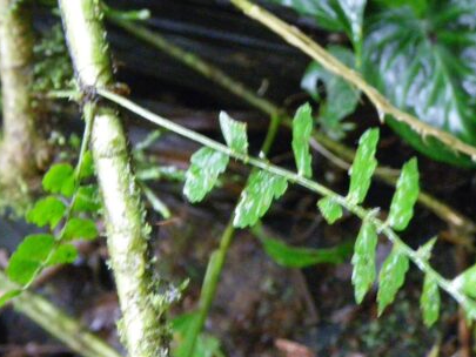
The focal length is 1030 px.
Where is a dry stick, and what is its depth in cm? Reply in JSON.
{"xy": [279, 113], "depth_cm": 50.9}
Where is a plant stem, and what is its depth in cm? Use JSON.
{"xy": [337, 199], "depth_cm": 34.0}
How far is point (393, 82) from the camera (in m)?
0.463
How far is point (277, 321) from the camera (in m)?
0.538
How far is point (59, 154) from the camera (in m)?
0.486
